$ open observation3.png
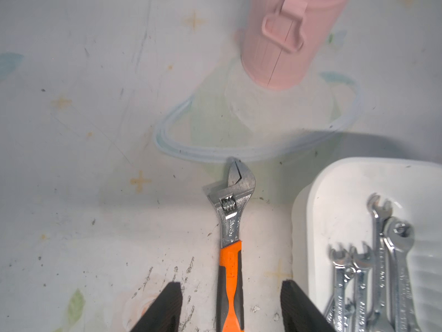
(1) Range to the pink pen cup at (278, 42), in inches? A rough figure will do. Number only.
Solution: 7
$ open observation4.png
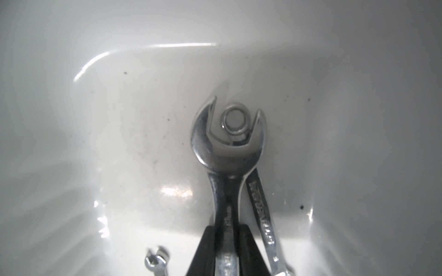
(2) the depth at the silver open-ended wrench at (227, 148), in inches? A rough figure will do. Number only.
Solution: 3
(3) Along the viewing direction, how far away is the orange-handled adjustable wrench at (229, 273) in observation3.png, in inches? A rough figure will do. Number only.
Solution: 7
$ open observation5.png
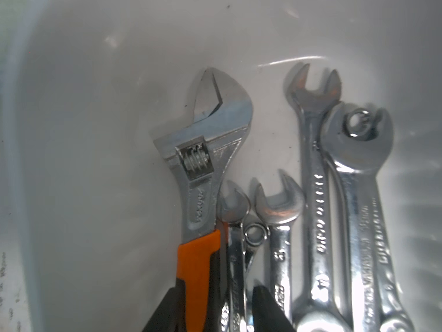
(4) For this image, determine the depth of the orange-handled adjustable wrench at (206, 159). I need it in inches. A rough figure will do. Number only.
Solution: 4
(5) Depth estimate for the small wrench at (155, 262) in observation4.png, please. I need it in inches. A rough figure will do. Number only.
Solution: 4
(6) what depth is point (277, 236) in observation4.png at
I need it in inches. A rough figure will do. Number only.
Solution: 4
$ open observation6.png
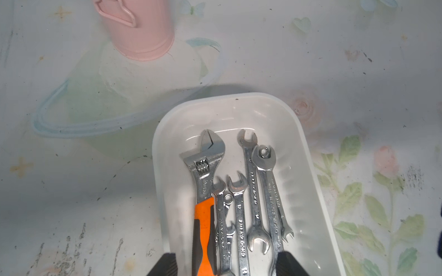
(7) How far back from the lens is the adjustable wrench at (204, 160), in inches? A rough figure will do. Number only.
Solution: 10
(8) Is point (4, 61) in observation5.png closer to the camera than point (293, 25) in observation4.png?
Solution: no
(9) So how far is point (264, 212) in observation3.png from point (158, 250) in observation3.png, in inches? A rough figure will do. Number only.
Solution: 5
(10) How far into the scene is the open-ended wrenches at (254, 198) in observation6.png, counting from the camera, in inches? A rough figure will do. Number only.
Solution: 10
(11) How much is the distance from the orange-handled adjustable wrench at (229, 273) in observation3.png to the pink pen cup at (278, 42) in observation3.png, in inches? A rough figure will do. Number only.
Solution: 9
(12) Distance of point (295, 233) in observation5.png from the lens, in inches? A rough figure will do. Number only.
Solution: 4
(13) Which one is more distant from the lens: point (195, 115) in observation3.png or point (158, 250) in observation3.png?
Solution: point (195, 115) in observation3.png
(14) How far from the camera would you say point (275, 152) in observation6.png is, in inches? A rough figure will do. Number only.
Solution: 10
